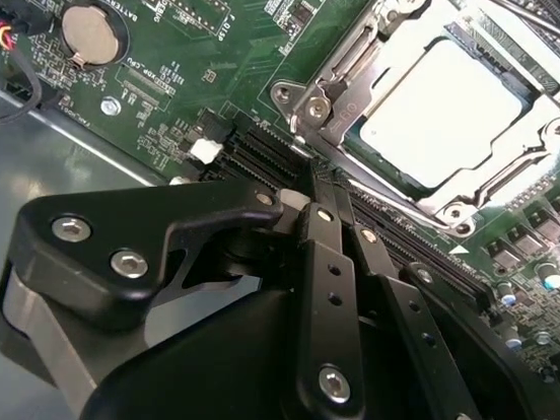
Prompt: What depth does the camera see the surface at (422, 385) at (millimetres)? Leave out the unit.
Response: 70

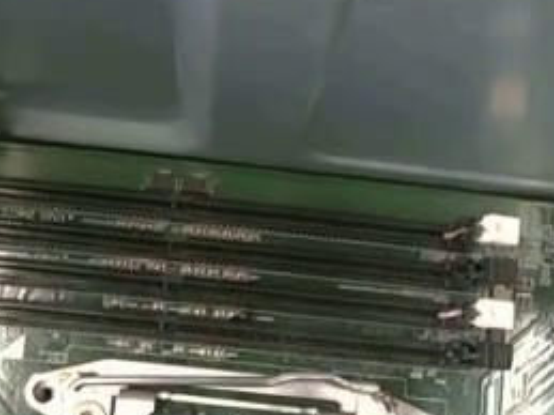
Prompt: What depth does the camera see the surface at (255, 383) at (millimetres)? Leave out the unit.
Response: 207

